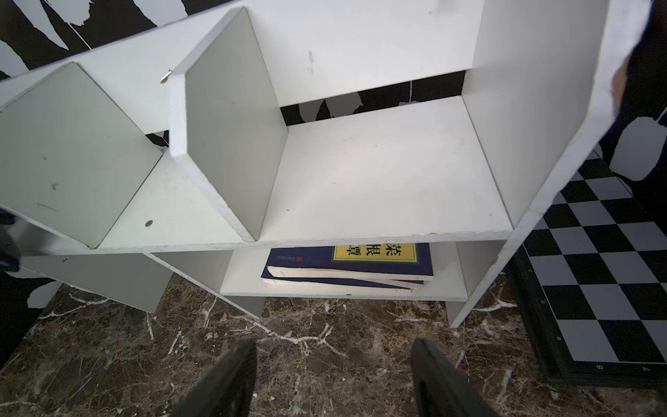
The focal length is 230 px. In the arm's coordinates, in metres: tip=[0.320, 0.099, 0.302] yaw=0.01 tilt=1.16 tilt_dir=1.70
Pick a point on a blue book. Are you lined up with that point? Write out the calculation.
Blue book: pixel (387, 261)
Where the gripper would land if lowered vertically: (390, 397)
Offset right in the picture ~ 0.022 m
Offset up in the picture ~ 0.105 m
Picture right, in the arm's axes = (cos(yaw), sin(yaw)) = (cos(0.01), sin(0.01)) = (1.000, 0.010)
Picture up, in the arm's axes = (-sin(yaw), cos(yaw)) = (-0.010, 1.000)
Move = offset right * picture right + offset up * picture up = 0.022 * (1.000, 0.010) + 0.105 * (-0.010, 1.000) = (0.021, 0.105) m
Target = tip + move = (0.320, 0.099) + (0.021, 0.105) = (0.341, 0.204) m
Distance to move = sqrt(0.021**2 + 0.105**2) = 0.107 m
Lined up (within 0.02 m)? 0.107 >= 0.02, so no
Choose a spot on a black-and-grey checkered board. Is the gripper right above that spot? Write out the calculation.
Black-and-grey checkered board: pixel (596, 245)
Where the gripper would land if lowered vertically: (390, 397)
Offset right in the picture ~ 0.301 m
Offset up in the picture ~ 0.154 m
Picture right, in the arm's axes = (cos(yaw), sin(yaw)) = (cos(0.01), sin(0.01)) = (1.000, 0.010)
Picture up, in the arm's axes = (-sin(yaw), cos(yaw)) = (-0.010, 1.000)
Move = offset right * picture right + offset up * picture up = 0.301 * (1.000, 0.010) + 0.154 * (-0.010, 1.000) = (0.299, 0.157) m
Target = tip + move = (0.320, 0.099) + (0.299, 0.157) = (0.619, 0.256) m
Distance to move = sqrt(0.299**2 + 0.157**2) = 0.338 m
Lined up (within 0.02 m)? 0.338 >= 0.02, so no
